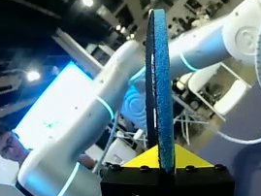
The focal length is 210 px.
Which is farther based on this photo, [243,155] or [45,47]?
[45,47]

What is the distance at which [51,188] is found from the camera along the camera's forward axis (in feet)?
1.16

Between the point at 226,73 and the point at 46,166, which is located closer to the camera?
the point at 46,166

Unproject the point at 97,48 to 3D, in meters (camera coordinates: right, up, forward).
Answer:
(-1.205, 1.734, 7.069)

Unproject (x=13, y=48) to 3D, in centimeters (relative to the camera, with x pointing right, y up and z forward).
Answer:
(-361.5, 130.6, 533.1)

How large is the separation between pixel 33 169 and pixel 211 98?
3221 mm

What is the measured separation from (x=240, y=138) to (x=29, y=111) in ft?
5.81

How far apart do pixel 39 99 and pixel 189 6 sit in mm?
6206

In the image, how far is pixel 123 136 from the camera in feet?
14.73

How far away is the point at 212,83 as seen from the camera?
142.19 inches

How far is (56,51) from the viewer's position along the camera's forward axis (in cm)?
665.9

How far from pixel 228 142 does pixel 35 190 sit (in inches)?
29.69

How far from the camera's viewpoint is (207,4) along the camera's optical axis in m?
6.16

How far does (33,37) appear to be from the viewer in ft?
18.70

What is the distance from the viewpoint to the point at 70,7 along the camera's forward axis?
5.97 meters

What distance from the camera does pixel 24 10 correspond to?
470.7cm

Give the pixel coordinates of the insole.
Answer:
(160, 84)

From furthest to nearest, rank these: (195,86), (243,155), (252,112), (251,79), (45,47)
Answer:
(45,47), (251,79), (195,86), (252,112), (243,155)
